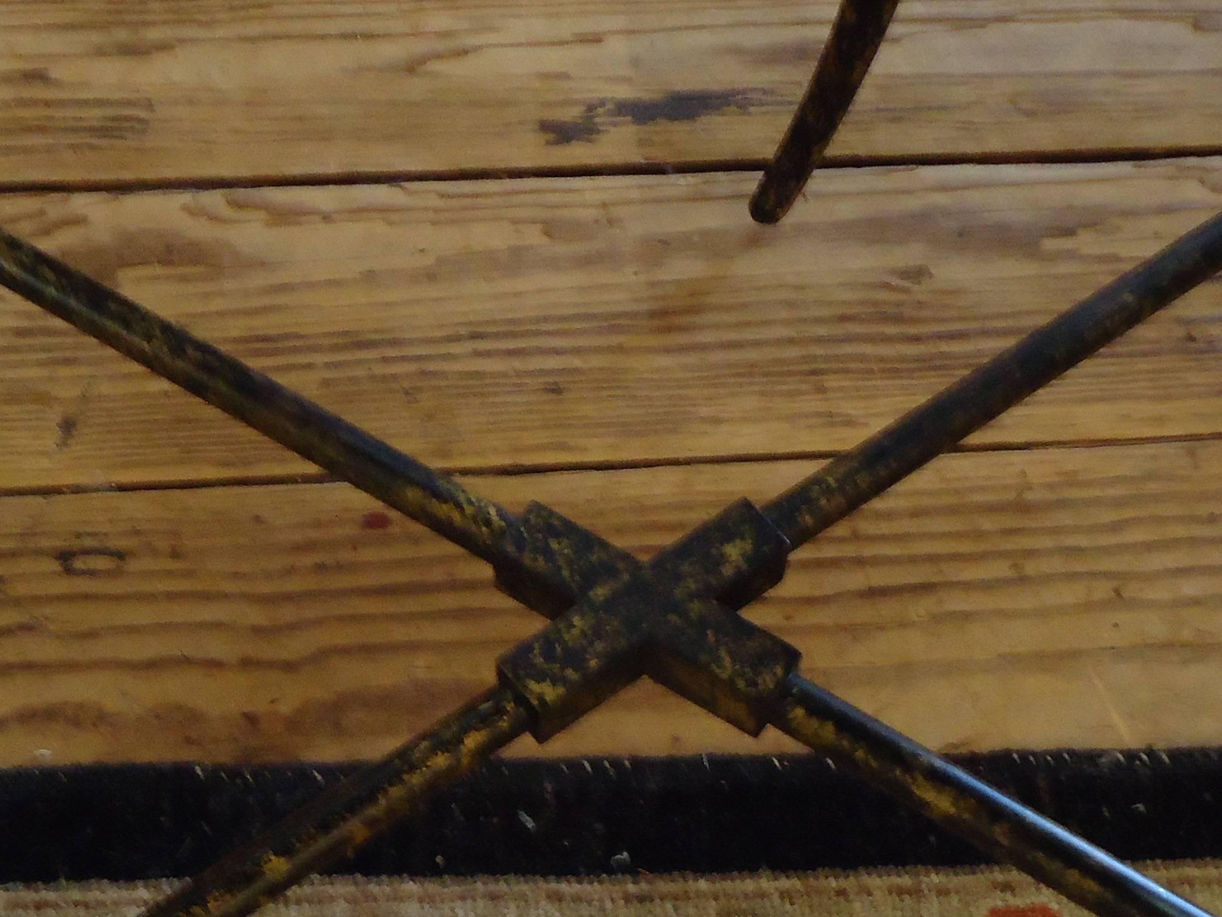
[request] Checking: how far is the center joint collar located at (x=645, y=617) from the spot at (x=484, y=171)? I need it in m. No need to be exact. Number only.
[reply] 0.25
[request] How far away does the center joint collar located at (x=645, y=617) sit from the point where this was shot? I need it in m. No need to be exact. Number only.
[reply] 0.53
[request] the depth at the spot at (x=162, y=796)? I need it in m. No need to be exact. Number only.
[reply] 0.63
[request] I'm trying to figure out if the spot at (x=484, y=171) or the spot at (x=52, y=799) is closer to the camera. Which?
[reply] spot at (x=52, y=799)
